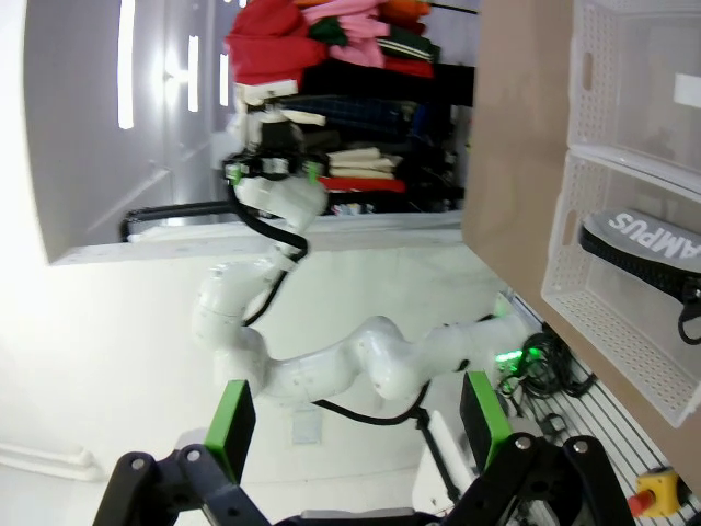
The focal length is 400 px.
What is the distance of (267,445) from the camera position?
2.271m

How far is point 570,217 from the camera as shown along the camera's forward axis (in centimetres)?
47.5

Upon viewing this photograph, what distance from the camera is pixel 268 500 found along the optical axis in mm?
2300

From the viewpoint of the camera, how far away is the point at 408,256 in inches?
75.95

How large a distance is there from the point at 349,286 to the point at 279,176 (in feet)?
4.578

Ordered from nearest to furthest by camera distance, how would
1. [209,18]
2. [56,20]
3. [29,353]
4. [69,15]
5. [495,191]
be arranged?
[495,191] < [56,20] < [69,15] < [29,353] < [209,18]

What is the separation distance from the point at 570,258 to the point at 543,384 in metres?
0.406

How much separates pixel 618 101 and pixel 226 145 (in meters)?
6.498

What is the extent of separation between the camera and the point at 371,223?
2.250 metres

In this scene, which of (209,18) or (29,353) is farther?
(209,18)

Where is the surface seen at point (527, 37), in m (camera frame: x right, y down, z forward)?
(0.314, -0.415, 0.580)

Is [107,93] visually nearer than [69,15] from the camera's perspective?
No

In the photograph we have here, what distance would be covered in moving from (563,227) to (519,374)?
46.9cm

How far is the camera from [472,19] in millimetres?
2140

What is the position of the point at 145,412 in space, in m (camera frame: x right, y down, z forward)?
(-1.250, 0.862, 2.069)

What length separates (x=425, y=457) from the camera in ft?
4.599

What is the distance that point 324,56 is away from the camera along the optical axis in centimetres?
149.8

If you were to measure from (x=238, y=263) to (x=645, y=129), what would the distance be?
71.7cm

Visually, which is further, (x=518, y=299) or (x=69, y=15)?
(x=69, y=15)

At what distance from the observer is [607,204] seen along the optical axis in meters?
0.460

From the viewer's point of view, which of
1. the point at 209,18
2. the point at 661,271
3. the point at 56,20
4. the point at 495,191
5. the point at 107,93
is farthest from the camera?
the point at 209,18

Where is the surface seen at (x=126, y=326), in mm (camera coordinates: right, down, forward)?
(-1182, 296, 1840)

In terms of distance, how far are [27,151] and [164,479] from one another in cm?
214.9
